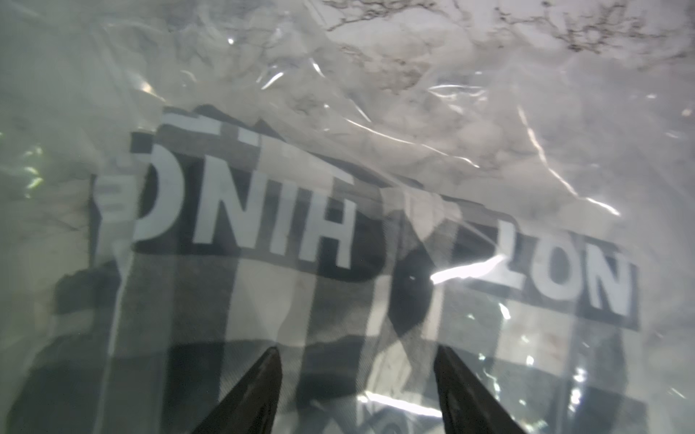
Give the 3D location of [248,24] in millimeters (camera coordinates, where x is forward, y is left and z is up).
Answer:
(187, 83, 142)

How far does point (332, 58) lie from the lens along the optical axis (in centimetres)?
19.4

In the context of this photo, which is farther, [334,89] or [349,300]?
[334,89]

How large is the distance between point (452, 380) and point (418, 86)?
7.83 inches

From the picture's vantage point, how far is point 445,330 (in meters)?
0.142

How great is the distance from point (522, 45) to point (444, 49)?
0.075 m

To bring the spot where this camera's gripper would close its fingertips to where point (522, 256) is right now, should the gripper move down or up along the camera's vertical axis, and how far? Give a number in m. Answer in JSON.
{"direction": "up", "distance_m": 0.032}

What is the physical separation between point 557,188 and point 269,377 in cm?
26.0

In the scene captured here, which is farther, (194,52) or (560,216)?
(560,216)

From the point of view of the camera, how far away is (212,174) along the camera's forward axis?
0.105 meters

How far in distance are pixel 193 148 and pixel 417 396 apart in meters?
0.167

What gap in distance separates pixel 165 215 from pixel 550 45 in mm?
321

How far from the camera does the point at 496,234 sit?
13.7cm

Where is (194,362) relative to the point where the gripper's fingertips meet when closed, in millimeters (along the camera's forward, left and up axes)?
(6, 68, -5)

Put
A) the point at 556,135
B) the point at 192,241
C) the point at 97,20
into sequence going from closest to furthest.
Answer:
the point at 192,241 → the point at 97,20 → the point at 556,135

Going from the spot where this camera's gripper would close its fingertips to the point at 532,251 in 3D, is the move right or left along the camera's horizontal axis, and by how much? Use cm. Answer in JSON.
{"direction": "right", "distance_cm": 9.9}

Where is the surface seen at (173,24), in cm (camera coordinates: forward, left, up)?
(17.9, 13.5, 13.6)

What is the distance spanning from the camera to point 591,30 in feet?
0.751

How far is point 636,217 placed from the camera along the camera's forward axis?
22.6 centimetres

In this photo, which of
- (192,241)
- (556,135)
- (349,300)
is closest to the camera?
(192,241)

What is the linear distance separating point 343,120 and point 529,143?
0.165 metres

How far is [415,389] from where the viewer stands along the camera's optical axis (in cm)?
14.0

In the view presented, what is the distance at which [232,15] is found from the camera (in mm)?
185

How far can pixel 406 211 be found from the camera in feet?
0.448

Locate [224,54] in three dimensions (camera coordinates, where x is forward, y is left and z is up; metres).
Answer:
(0.183, 0.099, 0.118)

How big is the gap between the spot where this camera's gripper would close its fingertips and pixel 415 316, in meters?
0.056
